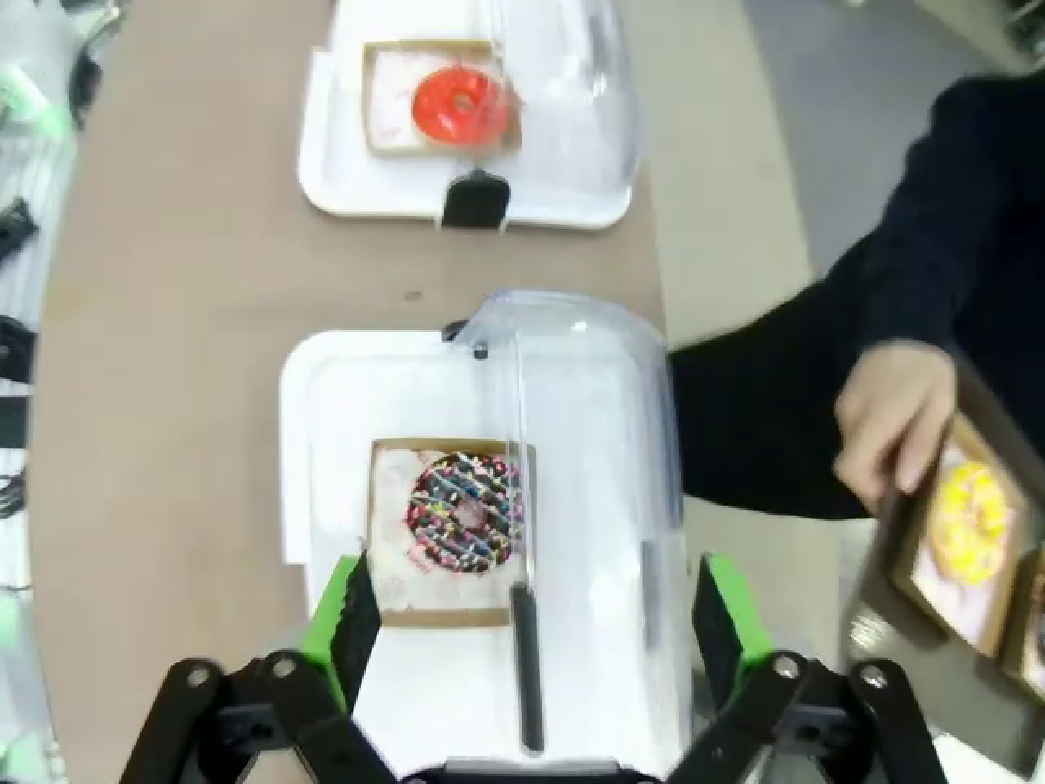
the sprinkled chocolate donut at (466,515) width estimate ... 85 millimeters
depth to the sprinkled chocolate donut at (466,515) ... 440 millimeters
